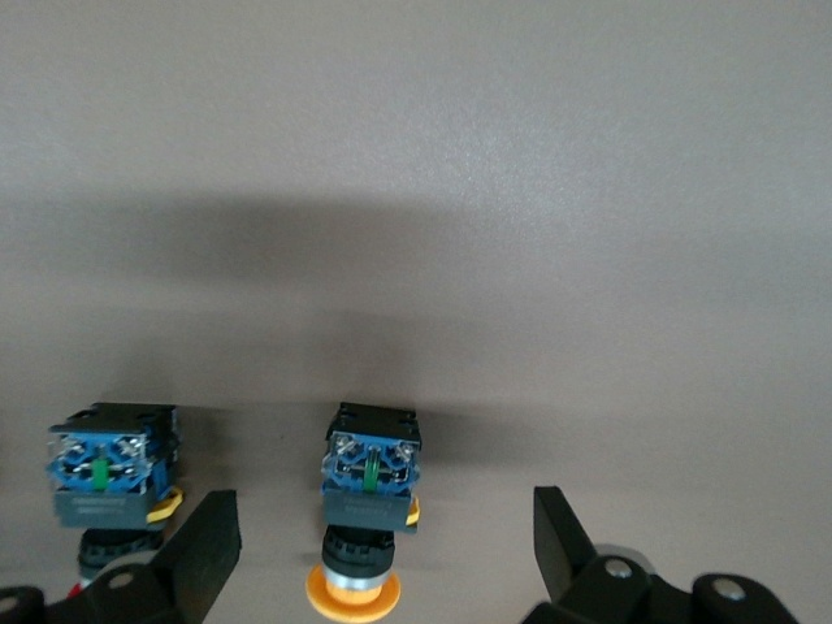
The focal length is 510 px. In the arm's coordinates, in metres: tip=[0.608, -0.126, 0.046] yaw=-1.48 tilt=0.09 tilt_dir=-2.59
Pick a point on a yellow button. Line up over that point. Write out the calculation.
Yellow button: at (367, 494)
Going straight down, the gripper lands at: (386, 457)
Offset right in the image ≈ -0.007 m
Offset up in the image ≈ -0.014 m
Image right, in the arm's axes = (cos(yaw), sin(yaw)) = (cos(-1.48), sin(-1.48)) = (0.091, -0.996)
Image up, in the arm's axes = (-sin(yaw), cos(yaw)) = (0.996, 0.091)
Move = offset right × image right + offset up × image up = -0.007 × (0.091, -0.996) + (-0.014) × (0.996, 0.091) = (-0.015, 0.006) m
Goal = tip + move = (0.608, -0.126) + (-0.015, 0.006) = (0.593, -0.120) m
Length of the move = √((-0.015)² + 0.006²) = 0.016 m
Lined up already (within 0.02 m)? 0.016 < 0.02, so yes
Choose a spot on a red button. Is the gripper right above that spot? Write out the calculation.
Red button: at (111, 476)
Going straight down, the gripper lands at: (386, 457)
Offset right in the image ≈ -0.103 m
Offset up in the image ≈ -0.004 m
Image right, in the arm's axes = (cos(yaw), sin(yaw)) = (cos(-1.48), sin(-1.48)) = (0.091, -0.996)
Image up, in the arm's axes = (-sin(yaw), cos(yaw)) = (0.996, 0.091)
Move = offset right × image right + offset up × image up = -0.103 × (0.091, -0.996) + (-0.004) × (0.996, 0.091) = (-0.013, 0.102) m
Goal = tip + move = (0.608, -0.126) + (-0.013, 0.102) = (0.595, -0.024) m
Length of the move = √((-0.013)² + 0.102²) = 0.103 m
Lined up (within 0.02 m)? 0.103 ≥ 0.02, so no
